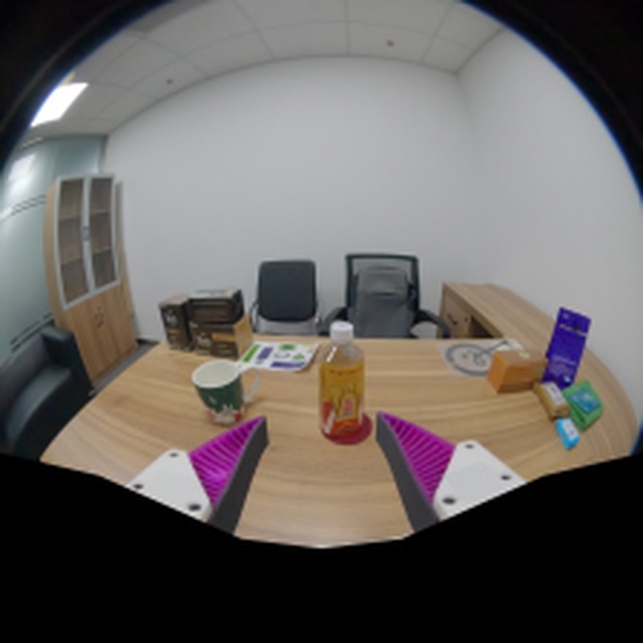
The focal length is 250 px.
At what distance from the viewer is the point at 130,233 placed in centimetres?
173.2

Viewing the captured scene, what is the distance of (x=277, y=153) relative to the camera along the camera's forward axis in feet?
4.679

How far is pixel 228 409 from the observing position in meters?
0.380

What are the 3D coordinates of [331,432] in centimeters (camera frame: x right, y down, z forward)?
(1.3, 17.7, 37.0)

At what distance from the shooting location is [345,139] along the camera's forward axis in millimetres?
1349

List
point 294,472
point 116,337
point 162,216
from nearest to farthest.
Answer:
point 294,472
point 162,216
point 116,337

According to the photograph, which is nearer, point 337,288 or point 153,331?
point 337,288

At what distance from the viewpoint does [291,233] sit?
5.367 feet

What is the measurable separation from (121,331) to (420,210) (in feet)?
9.497

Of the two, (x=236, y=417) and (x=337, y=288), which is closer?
(x=236, y=417)

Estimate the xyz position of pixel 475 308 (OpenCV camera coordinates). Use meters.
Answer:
(0.658, -0.050, 0.943)

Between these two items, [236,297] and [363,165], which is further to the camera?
[363,165]

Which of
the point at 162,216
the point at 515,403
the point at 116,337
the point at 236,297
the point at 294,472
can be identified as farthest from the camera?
the point at 116,337

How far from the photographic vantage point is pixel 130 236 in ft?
5.716

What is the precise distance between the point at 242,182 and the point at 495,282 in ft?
6.183

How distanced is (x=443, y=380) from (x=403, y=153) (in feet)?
5.010

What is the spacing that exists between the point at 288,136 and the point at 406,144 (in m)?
0.805

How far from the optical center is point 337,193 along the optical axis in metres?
1.506

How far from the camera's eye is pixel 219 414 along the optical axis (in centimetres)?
37.9

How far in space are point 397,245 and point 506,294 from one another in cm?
79.1

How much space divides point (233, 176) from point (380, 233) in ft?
3.681

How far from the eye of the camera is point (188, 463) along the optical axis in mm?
78

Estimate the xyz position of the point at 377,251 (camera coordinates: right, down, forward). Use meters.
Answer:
(0.365, -0.463, 1.617)
